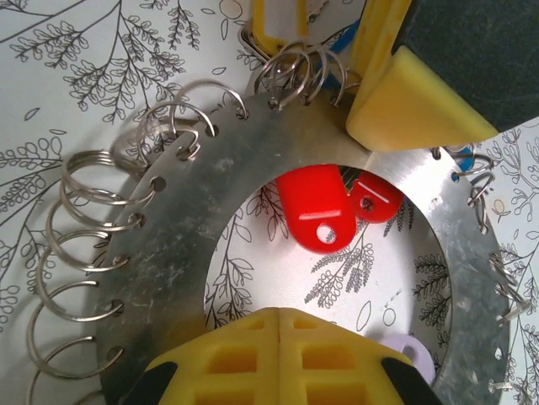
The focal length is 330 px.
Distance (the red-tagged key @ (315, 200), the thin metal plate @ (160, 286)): 2.0 inches
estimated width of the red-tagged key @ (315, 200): 0.9 inches
